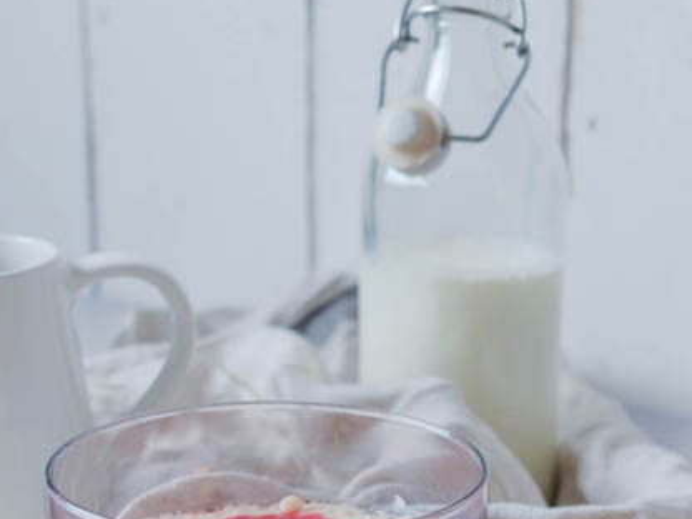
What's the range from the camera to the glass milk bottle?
92.0 centimetres
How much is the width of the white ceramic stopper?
2.9 centimetres
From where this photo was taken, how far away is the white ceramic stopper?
87.8 centimetres
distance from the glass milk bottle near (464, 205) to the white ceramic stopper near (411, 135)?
5.2 centimetres
